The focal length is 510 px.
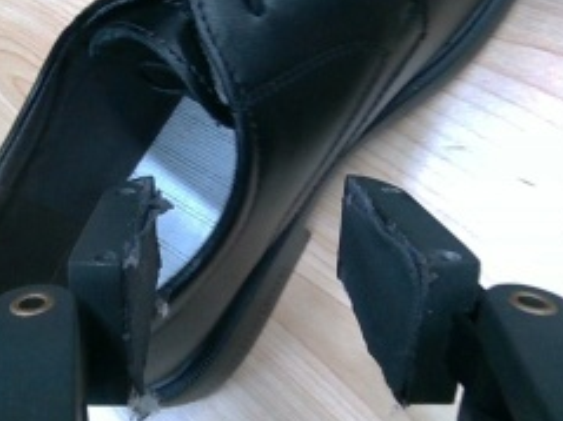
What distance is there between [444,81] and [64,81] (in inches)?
5.41

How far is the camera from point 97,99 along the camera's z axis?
172 mm

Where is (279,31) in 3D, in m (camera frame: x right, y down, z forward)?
(-0.001, -0.042, 0.118)

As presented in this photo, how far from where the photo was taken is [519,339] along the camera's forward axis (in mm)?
68

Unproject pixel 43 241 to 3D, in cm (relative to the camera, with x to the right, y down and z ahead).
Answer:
(-8.7, 1.1, 17.7)

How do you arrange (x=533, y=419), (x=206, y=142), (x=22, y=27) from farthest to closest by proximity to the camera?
(x=22, y=27) → (x=206, y=142) → (x=533, y=419)

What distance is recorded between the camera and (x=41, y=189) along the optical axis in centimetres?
16.8

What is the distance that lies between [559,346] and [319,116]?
3.09 inches

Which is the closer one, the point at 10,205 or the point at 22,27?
the point at 10,205

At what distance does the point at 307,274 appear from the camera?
7.81 inches

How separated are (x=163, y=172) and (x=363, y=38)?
11.9 centimetres

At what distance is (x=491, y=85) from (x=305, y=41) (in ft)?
0.333

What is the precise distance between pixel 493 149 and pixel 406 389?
0.427ft

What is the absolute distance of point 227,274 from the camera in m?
0.142

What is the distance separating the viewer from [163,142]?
0.225m

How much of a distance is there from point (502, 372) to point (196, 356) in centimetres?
12.2

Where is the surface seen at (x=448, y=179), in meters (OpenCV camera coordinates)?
(0.059, -0.011, 0.193)

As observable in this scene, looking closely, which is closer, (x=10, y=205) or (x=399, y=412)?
(x=10, y=205)

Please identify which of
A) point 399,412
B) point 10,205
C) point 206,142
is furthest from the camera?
point 206,142

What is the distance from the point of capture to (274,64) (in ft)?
0.384

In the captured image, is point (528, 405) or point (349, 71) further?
point (349, 71)

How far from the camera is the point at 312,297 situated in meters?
0.196

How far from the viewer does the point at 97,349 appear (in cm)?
7.3
